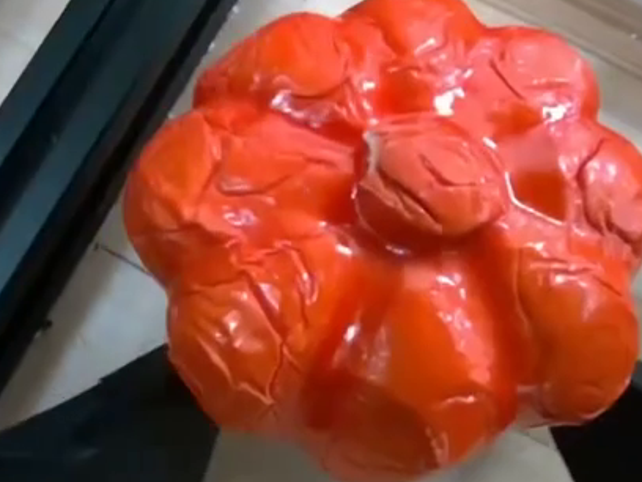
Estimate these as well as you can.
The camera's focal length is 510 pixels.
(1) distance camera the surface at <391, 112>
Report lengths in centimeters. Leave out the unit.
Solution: 7.1
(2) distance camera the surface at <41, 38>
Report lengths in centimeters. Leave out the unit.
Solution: 11.4
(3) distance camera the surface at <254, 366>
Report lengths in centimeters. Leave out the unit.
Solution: 6.4
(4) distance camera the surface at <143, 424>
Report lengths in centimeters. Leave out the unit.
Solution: 6.8
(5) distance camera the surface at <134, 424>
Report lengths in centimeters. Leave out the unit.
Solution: 6.5
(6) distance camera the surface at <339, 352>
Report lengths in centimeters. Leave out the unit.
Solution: 6.6
